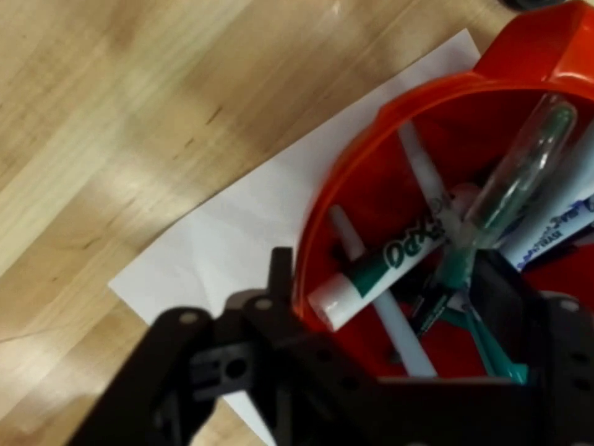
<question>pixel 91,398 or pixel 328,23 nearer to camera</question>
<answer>pixel 328,23</answer>
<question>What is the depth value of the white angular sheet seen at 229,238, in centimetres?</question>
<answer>around 23.2 centimetres</answer>
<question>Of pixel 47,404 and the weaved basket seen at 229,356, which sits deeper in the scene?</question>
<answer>no weaved basket visible</answer>
